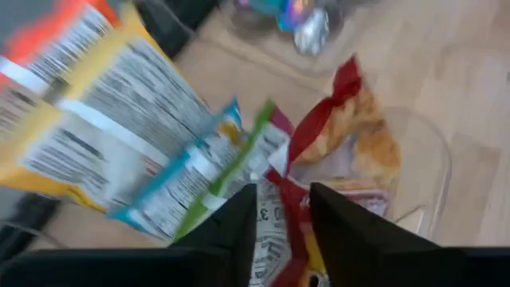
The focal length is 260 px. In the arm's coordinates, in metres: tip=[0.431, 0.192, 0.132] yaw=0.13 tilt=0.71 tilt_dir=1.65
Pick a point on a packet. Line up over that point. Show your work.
Packet: at (154, 214)
Where the gripper would land: (275, 199)
Error right in the picture ~ -0.074 m
Error up in the picture ~ -0.002 m
Picture right, in the arm's axes = (cos(yaw), sin(yaw)) = (cos(0.13), sin(0.13)) = (0.992, 0.130)
Picture up, in the arm's axes = (-sin(yaw), cos(yaw)) = (-0.130, 0.992)
Move = error right * picture right + error up * picture up = -0.074 * (0.992, 0.130) + (-0.002) * (-0.130, 0.992) = (-0.073, -0.012) m
Goal = tip + move = (0.431, 0.192) + (-0.073, -0.012) = (0.358, 0.180) m
Distance to move = sqrt((-0.073)**2 + (-0.012)**2) = 0.074 m
Lined up already (within 0.02 m)? 0.074 >= 0.02, so no
